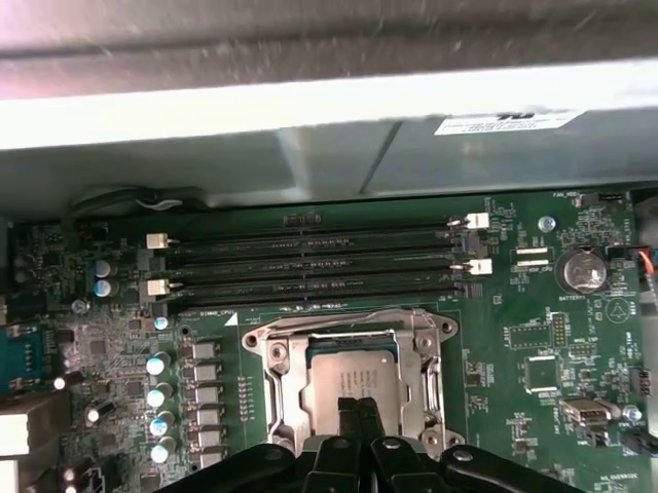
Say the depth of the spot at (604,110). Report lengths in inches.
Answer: 1.9
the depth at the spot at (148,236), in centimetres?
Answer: 17.7
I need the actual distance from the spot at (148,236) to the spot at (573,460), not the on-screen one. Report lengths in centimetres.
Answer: 22.7
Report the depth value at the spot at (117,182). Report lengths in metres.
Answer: 0.147
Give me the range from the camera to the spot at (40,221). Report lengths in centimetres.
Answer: 19.4
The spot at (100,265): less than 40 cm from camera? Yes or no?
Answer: yes
